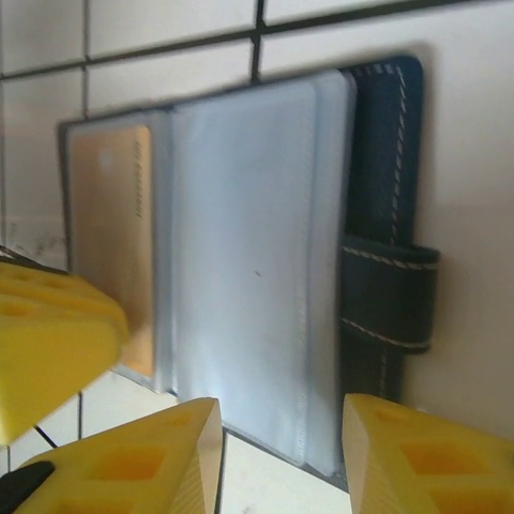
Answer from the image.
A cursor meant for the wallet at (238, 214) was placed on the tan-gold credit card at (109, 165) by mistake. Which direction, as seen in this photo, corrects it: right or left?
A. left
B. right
B
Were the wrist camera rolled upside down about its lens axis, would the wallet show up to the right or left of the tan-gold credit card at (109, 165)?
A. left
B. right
A
